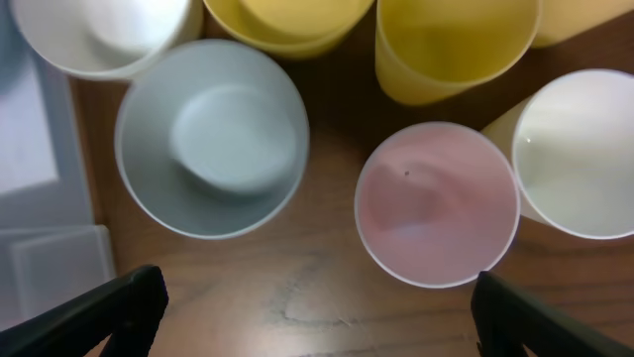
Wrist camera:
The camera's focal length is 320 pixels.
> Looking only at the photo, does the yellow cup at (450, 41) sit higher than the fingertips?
Yes.
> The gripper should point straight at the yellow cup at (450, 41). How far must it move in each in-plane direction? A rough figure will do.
Go 4in right and 3in up.
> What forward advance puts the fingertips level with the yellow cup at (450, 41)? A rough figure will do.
Something like 7in.
